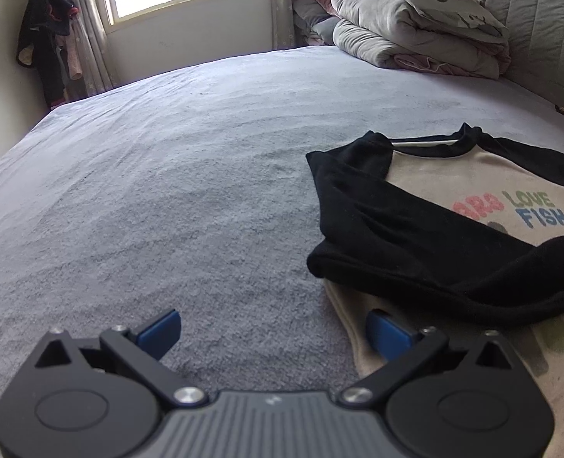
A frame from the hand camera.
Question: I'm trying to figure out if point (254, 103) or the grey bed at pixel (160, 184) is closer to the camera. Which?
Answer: The grey bed at pixel (160, 184)

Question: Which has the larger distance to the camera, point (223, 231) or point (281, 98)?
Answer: Point (281, 98)

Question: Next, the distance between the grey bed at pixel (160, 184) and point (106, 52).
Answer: 2331 millimeters

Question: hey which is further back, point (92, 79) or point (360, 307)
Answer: Point (92, 79)

